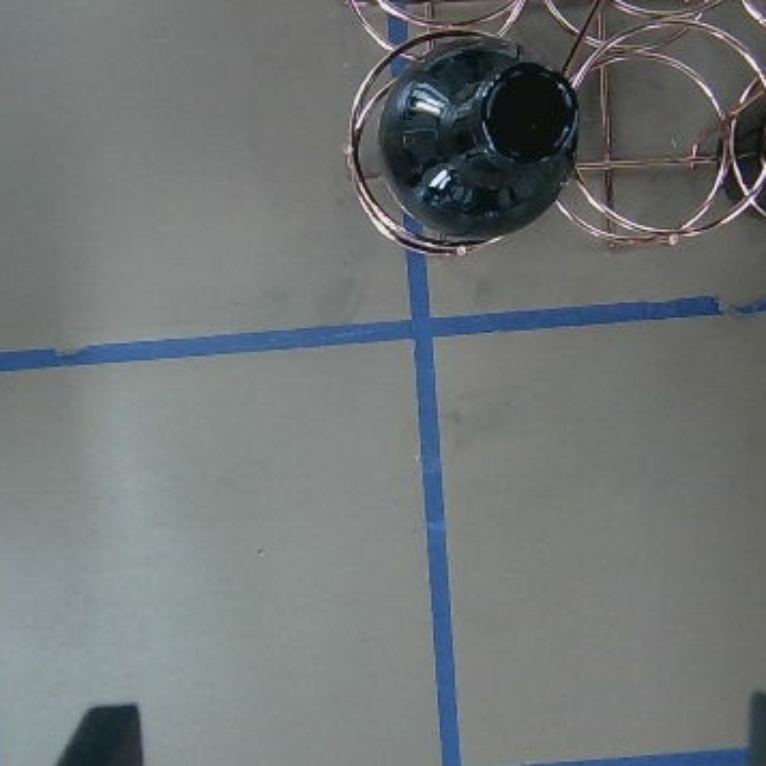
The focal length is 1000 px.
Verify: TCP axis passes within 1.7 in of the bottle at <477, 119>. no
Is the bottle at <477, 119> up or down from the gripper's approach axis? up
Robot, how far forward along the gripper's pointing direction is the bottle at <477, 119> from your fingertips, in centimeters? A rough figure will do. about 12 cm
